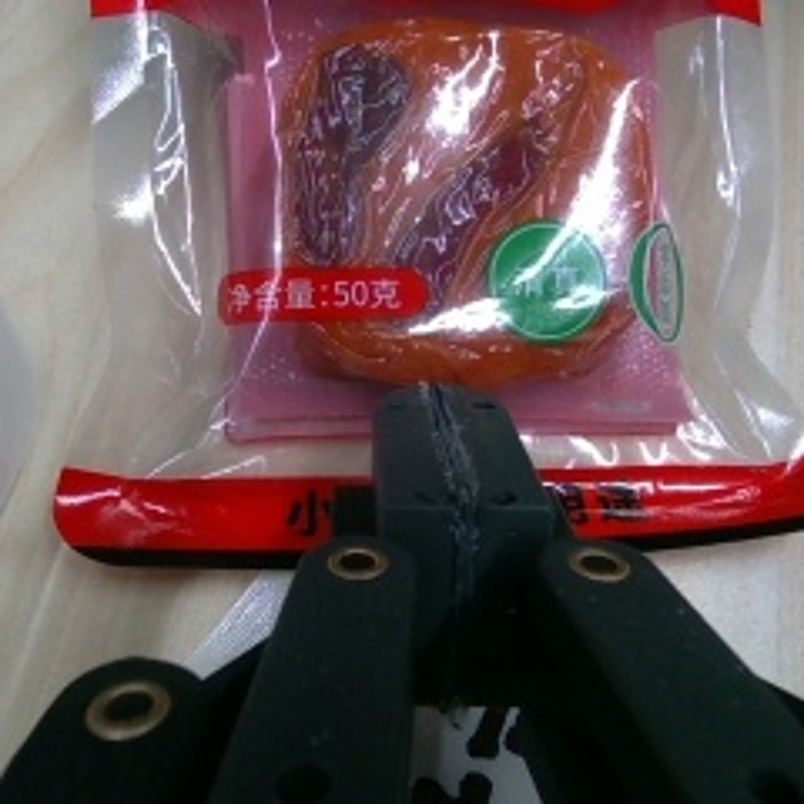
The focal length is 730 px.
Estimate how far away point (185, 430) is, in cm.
9.9
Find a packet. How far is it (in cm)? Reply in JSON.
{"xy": [433, 192], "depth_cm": 9.5}
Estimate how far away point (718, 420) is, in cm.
10.5
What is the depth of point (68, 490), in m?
0.105
